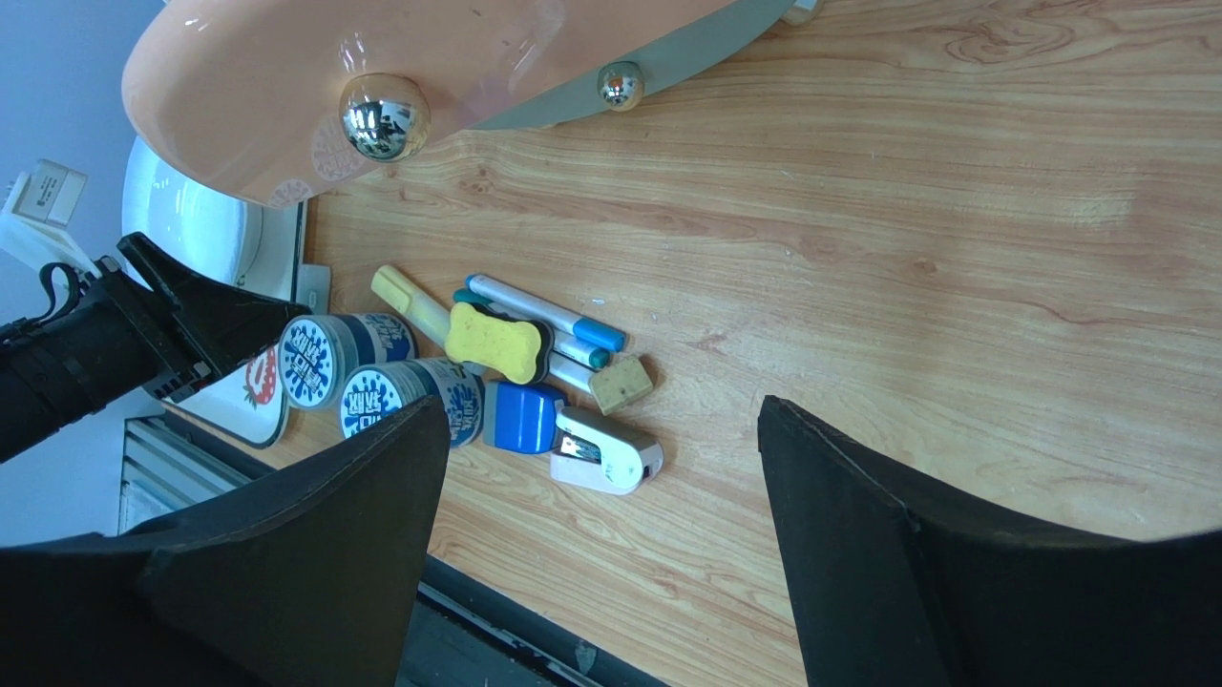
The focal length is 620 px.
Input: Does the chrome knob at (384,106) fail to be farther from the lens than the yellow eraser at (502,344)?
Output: yes
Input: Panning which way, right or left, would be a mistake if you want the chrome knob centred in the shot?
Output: right
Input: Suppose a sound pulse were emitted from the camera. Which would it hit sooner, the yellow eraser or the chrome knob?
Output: the chrome knob
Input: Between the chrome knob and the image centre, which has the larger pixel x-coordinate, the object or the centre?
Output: the centre
